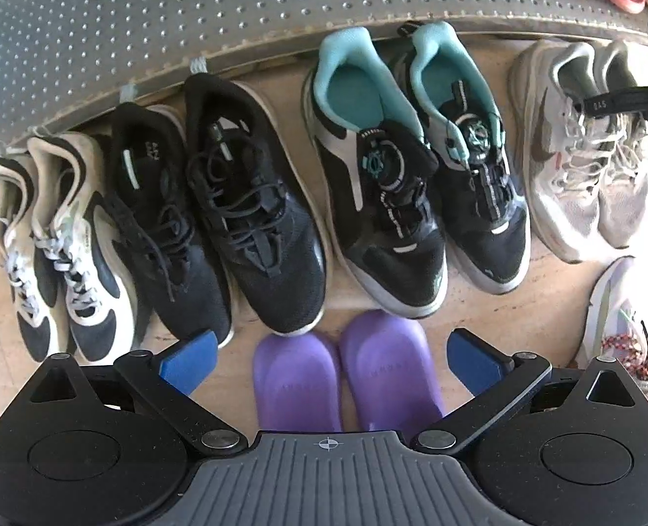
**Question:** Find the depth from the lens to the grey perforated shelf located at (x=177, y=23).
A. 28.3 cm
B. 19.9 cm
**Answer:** A

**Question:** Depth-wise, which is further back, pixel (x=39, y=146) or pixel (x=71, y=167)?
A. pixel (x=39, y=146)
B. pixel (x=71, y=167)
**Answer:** B

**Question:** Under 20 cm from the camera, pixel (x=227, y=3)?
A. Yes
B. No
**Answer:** B

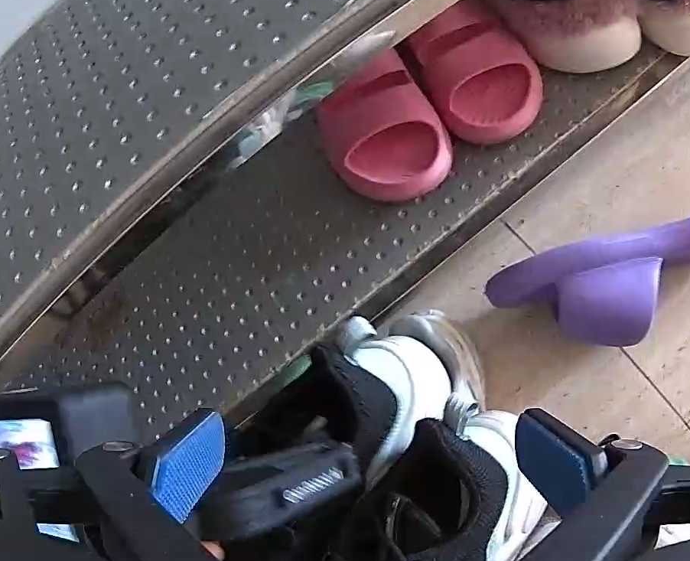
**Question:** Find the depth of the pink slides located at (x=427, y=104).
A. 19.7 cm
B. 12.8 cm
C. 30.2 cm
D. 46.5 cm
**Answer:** D

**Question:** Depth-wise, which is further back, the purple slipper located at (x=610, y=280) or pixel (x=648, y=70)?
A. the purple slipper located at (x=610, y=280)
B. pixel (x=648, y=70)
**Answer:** B

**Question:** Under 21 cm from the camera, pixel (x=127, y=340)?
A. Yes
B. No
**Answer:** B

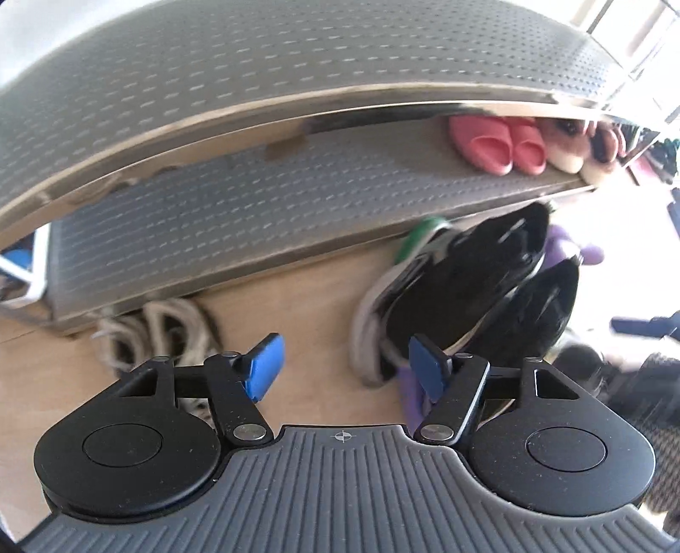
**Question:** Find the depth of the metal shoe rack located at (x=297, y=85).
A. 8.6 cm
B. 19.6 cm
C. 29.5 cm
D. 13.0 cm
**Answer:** B

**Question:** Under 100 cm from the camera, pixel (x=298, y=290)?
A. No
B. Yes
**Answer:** B

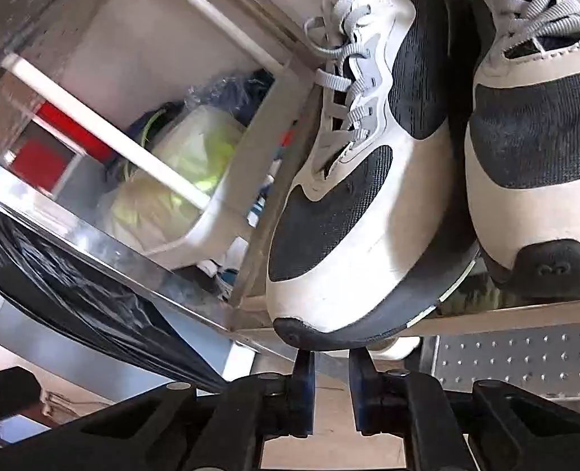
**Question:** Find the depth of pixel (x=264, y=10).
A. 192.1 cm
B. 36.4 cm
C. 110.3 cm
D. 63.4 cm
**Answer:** B

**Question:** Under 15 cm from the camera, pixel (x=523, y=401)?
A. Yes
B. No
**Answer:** A

